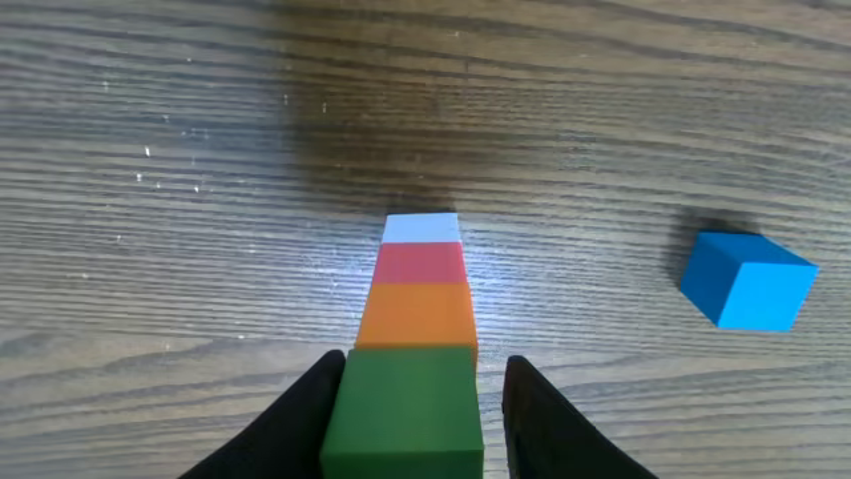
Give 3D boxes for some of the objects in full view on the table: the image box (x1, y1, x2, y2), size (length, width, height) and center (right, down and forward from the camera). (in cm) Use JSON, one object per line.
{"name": "blue cube", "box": [681, 232, 818, 331], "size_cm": [2.8, 2.7, 2.7], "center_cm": [11.3, 1.3, 15.7]}

